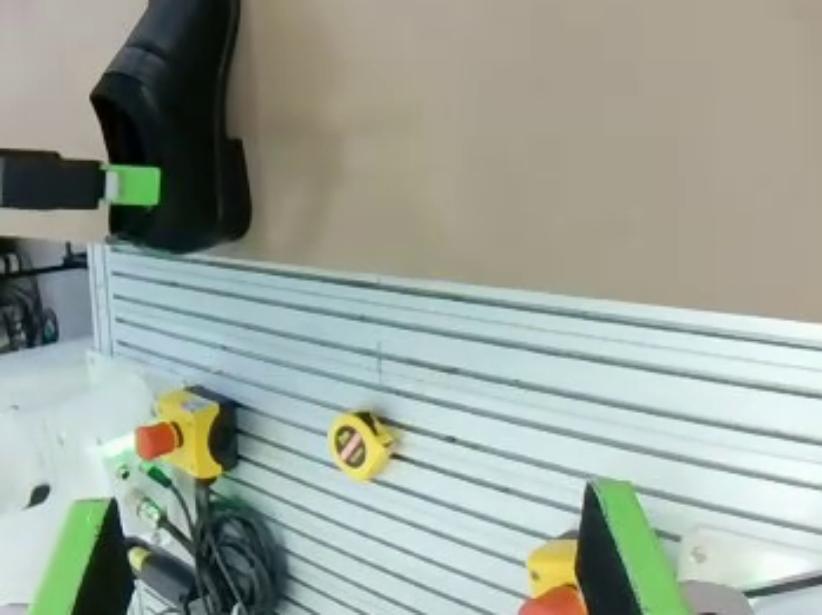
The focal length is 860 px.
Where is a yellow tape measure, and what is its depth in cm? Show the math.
Pixel: (363, 441)
Opposite edges: (335, 420), (382, 467)
Apparent size = √((382 - 335)² + (467 - 420)²) = 66 px
Physical size ≈ 6.1 cm
Distance from the camera = focal length · physical size / apparent size = 860 · 6.1 / 66 = 79.5 cm
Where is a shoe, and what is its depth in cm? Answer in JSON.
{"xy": [158, 100], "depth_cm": 55.5}
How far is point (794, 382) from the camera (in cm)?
48.0
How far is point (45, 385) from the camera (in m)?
2.017
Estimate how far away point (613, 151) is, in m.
0.409
